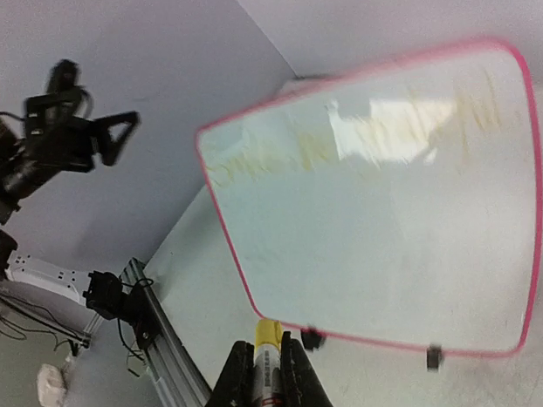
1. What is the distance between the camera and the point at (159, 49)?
66.7cm
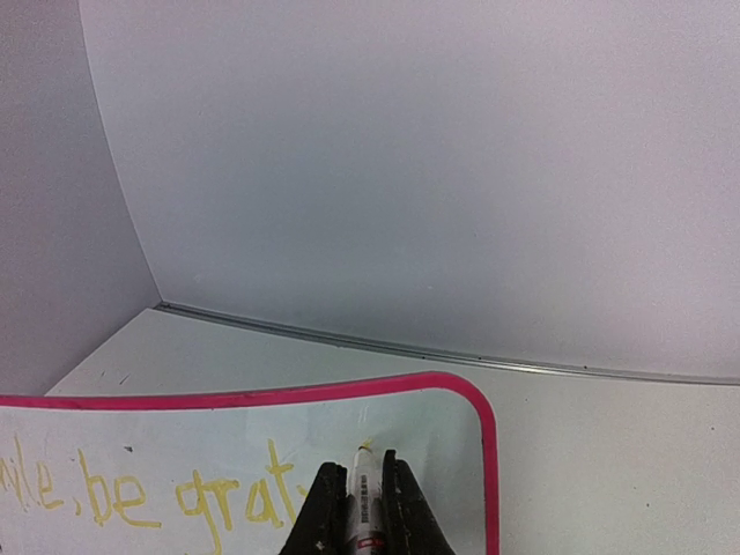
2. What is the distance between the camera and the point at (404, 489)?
7.5cm
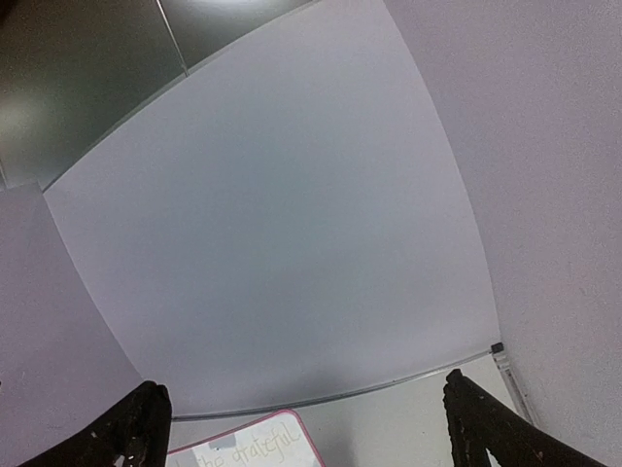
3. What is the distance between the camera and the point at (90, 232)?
87.7cm
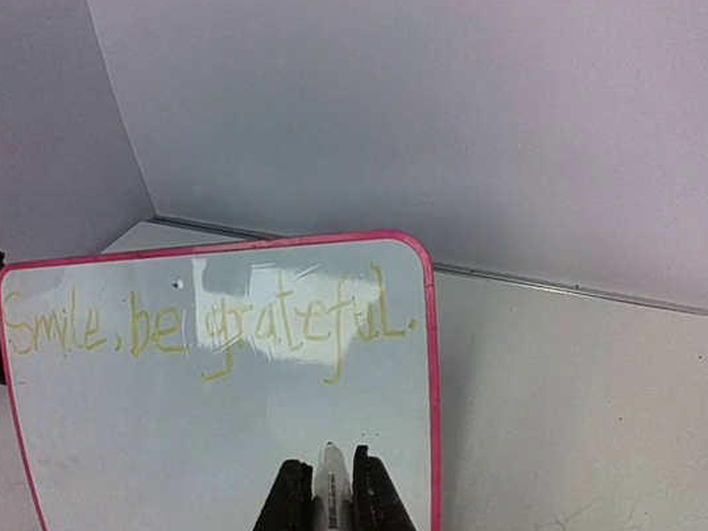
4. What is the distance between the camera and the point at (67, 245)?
76.5cm
